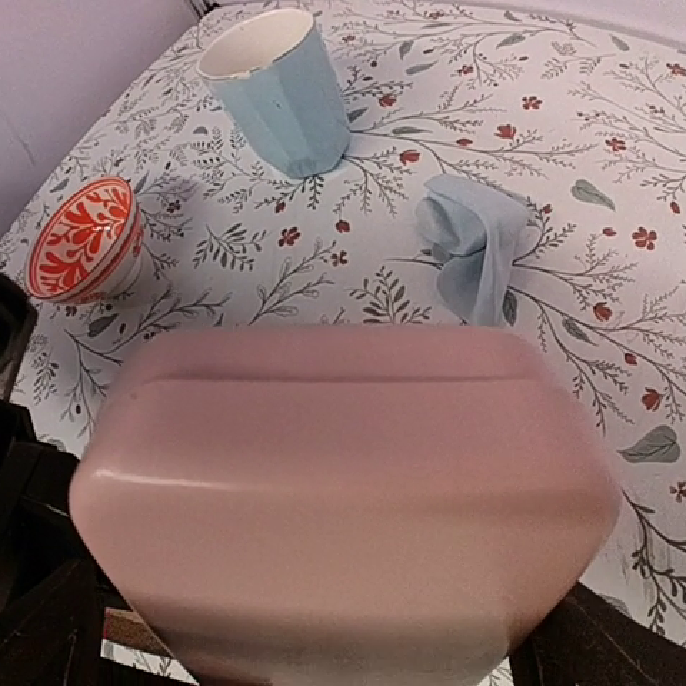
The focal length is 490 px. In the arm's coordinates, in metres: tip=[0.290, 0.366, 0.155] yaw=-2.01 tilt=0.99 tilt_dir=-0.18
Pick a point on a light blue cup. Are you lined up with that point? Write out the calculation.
Light blue cup: at (269, 70)
Going straight down, the gripper lands at: (301, 589)
Gap right in the picture ≈ -0.027 m
Gap up in the picture ≈ 0.260 m
Picture right, in the arm's axes = (cos(yaw), sin(yaw)) = (cos(-2.01), sin(-2.01)) = (-0.425, -0.905)
Picture up, in the arm's axes = (-sin(yaw), cos(yaw)) = (0.905, -0.425)
Move = gap right × picture right + gap up × picture up = -0.027 × (-0.425, -0.905) + 0.260 × (0.905, -0.425) = (0.247, -0.086) m
New position = tip + move = (0.290, 0.366) + (0.247, -0.086) = (0.537, 0.280) m
Distance to move = √(0.247² + (-0.086)²) = 0.262 m
Lined up (within 0.02 m)? 0.262 ≥ 0.02, so no
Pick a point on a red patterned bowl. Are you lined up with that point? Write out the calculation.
Red patterned bowl: at (85, 253)
Going straight down, the gripper lands at: (301, 589)
Gap right in the picture ≈ -0.244 m
Gap up in the picture ≈ 0.259 m
Picture right, in the arm's axes = (cos(yaw), sin(yaw)) = (cos(-2.01), sin(-2.01)) = (-0.425, -0.905)
Picture up, in the arm's axes = (-sin(yaw), cos(yaw)) = (0.905, -0.425)
Move = gap right × picture right + gap up × picture up = -0.244 × (-0.425, -0.905) + 0.259 × (0.905, -0.425) = (0.338, 0.111) m
New position = tip + move = (0.290, 0.366) + (0.338, 0.111) = (0.628, 0.477) m
Distance to move = √(0.338² + 0.111²) = 0.356 m
Lined up (within 0.02 m)? 0.356 ≥ 0.02, so no
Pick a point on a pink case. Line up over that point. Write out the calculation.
Pink case: at (336, 506)
Going straight down, the gripper lands at: (301, 589)
Gap right in the picture ≈ 0.024 m
Gap up in the picture ≈ 0.009 m
Picture right, in the arm's axes = (cos(yaw), sin(yaw)) = (cos(-2.01), sin(-2.01)) = (-0.425, -0.905)
Picture up, in the arm's axes = (-sin(yaw), cos(yaw)) = (0.905, -0.425)
Move = gap right × picture right + gap up × picture up = 0.024 × (-0.425, -0.905) + 0.009 × (0.905, -0.425) = (-0.002, -0.026) m
New position = tip + move = (0.290, 0.366) + (-0.002, -0.026) = (0.288, 0.340) m
Distance to move = √((-0.002)² + (-0.026)²) = 0.026 m
Lined up before moving (within 0.02 m)? 0.026 ≥ 0.02, so no
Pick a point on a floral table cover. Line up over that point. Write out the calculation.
Floral table cover: at (618, 132)
Going straight down, the gripper lands at: (301, 589)
Gap right in the picture ≈ 0.189 m
Gap up in the picture ≈ 0.256 m
Picture right, in the arm's axes = (cos(yaw), sin(yaw)) = (cos(-2.01), sin(-2.01)) = (-0.425, -0.905)
Picture up, in the arm's axes = (-sin(yaw), cos(yaw)) = (0.905, -0.425)
Move = gap right × picture right + gap up × picture up = 0.189 × (-0.425, -0.905) + 0.256 × (0.905, -0.425) = (0.151, -0.280) m
New position = tip + move = (0.290, 0.366) + (0.151, -0.280) = (0.441, 0.086) m
Distance to move = √(0.151² + (-0.280)²) = 0.318 m
Lined up before moving (within 0.02 m)? 0.318 ≥ 0.02, so no
